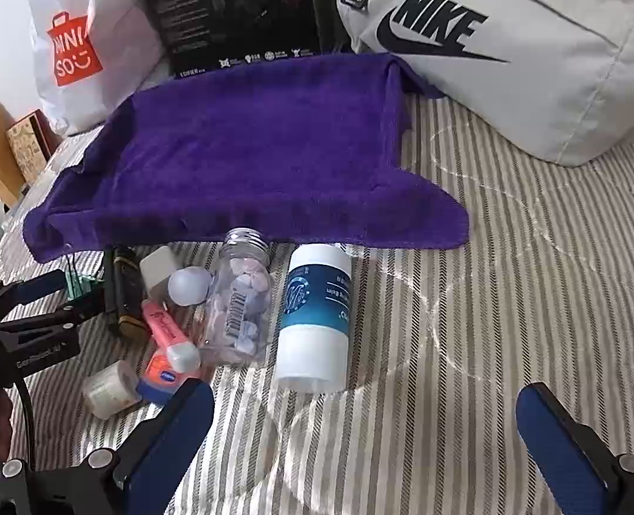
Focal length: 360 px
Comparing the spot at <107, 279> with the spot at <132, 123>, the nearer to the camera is the spot at <107, 279>.
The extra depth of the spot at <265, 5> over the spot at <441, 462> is 19.3 cm.
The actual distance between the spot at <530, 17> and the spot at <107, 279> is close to 35.8 cm.
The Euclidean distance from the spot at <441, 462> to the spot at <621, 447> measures 10.8 cm.
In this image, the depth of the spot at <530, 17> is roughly 17.8 cm.
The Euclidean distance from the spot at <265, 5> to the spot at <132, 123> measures 20.9 cm.
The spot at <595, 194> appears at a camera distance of 22.1 cm.
